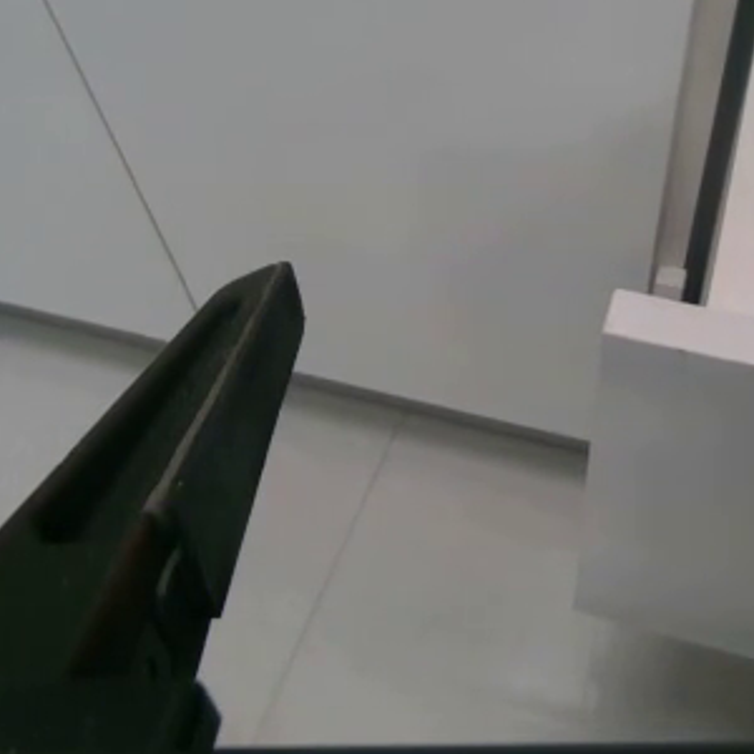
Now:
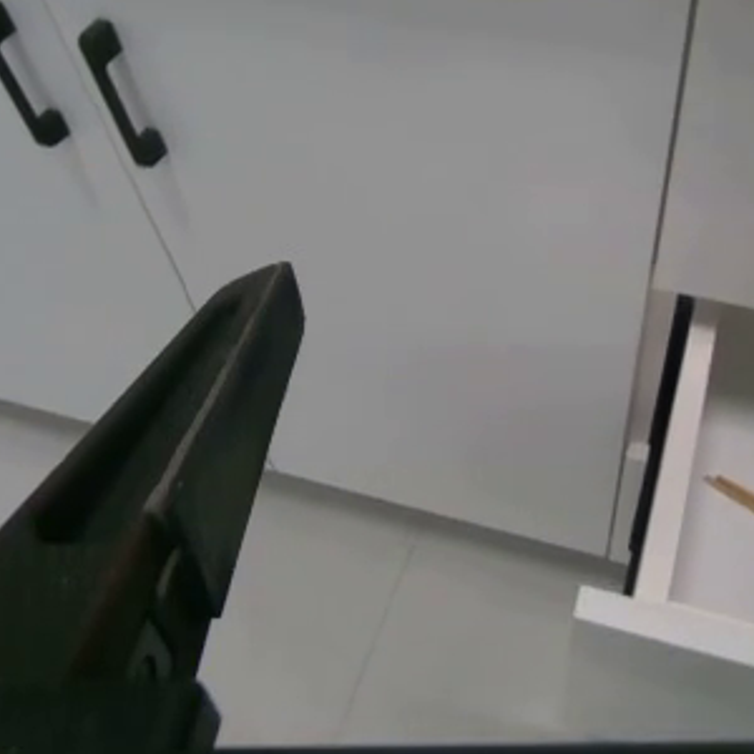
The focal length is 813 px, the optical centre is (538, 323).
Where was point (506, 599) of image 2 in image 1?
[502, 514]
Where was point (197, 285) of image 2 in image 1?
[71, 12]
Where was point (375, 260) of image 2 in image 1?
out of view
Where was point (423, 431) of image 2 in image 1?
[387, 244]
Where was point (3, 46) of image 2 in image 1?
out of view
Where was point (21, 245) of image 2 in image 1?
out of view
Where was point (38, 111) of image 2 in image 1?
out of view
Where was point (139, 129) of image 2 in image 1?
out of view
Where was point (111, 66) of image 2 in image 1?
out of view
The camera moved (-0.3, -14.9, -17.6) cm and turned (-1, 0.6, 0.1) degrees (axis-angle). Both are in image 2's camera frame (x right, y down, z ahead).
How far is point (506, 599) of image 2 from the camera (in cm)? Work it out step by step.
Match in image 1: (502, 514)
Lens distortion: small
With the camera's turn undone = (502, 514) rotated by (1, -0.6, -0.1) degrees = (494, 499)
Shift in y = 499 − 599 = -100 px
Pixels from centre = 499 − 323 = 176 px
Depth = (focal length × move down − pixels from centre × move ahead) ÷ shift = (813 × (-14.9) − 176 × (-17.6)) ÷ (-100) = (-12113.7 − (-3097.6)) ÷ (-100) = -9016.1 ÷ (-100) = 90.2 cm
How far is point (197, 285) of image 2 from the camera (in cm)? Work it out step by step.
Match in image 1: (71, 12)
Lens distortion: small
With the camera's turn undone = (71, 12) rotated by (1, -0.6, -0.1) degrees = (56, -6)
Shift in y = -6 − 285 = -291 px
Pixels from centre = -6 − 323 = -329 px
Depth = (focal length × move down − pixels from centre × move ahead) ÷ shift = (813 × (-14.9) − (-329) × (-17.6)) ÷ (-291) = (-12113.7 − 5790.4) ÷ (-291) = -17904.1 ÷ (-291) = 61.5 cm
